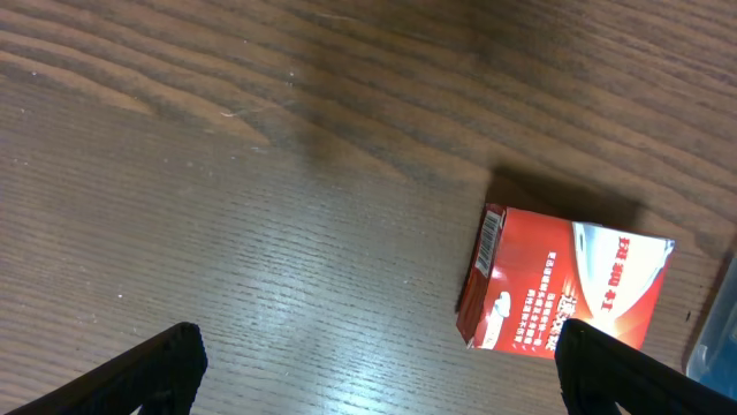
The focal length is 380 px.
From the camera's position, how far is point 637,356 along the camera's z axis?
0.07 meters

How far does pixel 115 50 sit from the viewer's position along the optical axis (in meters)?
0.18

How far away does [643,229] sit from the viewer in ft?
0.68

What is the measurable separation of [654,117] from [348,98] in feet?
0.53

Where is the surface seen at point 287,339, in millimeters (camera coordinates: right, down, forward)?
(-48, 75, 213)

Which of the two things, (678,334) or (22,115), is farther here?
(678,334)

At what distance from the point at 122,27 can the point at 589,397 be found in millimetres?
238

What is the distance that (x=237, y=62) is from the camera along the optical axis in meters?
0.19

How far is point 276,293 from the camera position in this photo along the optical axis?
20.8 cm

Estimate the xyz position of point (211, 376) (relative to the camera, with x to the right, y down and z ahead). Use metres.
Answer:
(-0.093, 0.098, 0.216)

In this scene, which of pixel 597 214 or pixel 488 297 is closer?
pixel 488 297

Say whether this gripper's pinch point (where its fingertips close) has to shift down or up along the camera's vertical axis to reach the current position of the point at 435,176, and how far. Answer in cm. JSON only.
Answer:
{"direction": "up", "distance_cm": 5.0}

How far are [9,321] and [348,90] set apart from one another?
227mm

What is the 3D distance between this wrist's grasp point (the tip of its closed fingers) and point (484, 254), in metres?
0.11

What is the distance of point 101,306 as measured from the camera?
20.7 cm

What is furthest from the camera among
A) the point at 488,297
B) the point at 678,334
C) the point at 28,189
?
the point at 678,334

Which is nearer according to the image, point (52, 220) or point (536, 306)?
point (536, 306)

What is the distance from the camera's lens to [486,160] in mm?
198

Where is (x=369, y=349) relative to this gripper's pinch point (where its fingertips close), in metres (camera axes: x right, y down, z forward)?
(0.000, 0.048, 0.120)

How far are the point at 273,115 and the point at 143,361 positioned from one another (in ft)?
0.47

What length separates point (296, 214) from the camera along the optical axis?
0.20 m

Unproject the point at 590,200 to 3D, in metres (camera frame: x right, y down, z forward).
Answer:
(0.119, -0.004, 0.203)

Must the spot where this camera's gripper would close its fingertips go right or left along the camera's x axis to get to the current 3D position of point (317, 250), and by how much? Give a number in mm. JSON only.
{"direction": "left", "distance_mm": 29}

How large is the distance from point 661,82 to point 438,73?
118 mm

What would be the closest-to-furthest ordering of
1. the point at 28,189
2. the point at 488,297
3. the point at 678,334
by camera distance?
the point at 488,297
the point at 28,189
the point at 678,334

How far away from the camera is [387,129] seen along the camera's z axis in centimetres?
19.4

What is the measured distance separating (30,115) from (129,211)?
67 millimetres
